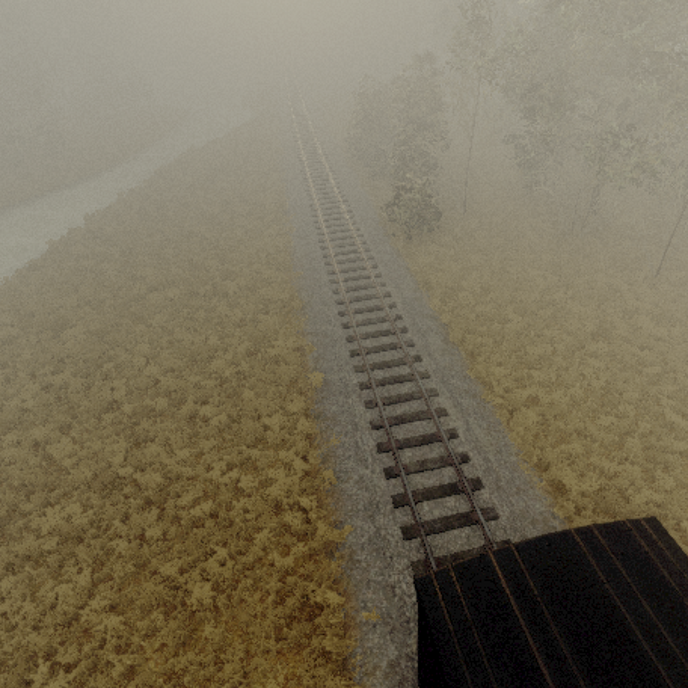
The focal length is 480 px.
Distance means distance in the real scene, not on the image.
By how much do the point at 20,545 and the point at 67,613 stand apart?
240cm

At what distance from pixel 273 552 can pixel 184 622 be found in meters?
2.57

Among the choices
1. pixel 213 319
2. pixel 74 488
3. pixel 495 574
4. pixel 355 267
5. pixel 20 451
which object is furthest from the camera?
pixel 355 267

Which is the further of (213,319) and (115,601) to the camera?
(213,319)

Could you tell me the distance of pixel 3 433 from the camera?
17204 mm

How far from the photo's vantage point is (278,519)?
13.0 meters

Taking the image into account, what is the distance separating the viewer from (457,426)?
14.6 meters

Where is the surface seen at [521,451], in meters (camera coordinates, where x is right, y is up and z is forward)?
(5.33, -3.24, 13.90)

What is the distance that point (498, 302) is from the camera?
69.8 ft

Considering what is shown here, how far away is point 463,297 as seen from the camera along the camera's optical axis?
21.7 meters

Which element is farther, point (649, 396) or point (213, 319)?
point (213, 319)

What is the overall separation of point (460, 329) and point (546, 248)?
941 cm

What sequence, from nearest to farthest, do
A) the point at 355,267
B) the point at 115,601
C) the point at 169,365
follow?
the point at 115,601 → the point at 169,365 → the point at 355,267

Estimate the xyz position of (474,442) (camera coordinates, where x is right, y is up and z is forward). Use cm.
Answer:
(394, -298, 1402)

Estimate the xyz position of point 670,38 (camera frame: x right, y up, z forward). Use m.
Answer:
(14.43, 13.37, 21.29)

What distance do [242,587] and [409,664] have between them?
14.7 ft

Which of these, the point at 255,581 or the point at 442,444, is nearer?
the point at 255,581

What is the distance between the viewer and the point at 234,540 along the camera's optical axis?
12.6m

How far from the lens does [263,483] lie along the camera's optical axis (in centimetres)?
1447

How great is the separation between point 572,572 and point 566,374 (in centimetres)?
1234

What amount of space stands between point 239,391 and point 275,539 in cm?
688

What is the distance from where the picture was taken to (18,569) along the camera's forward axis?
1277 cm
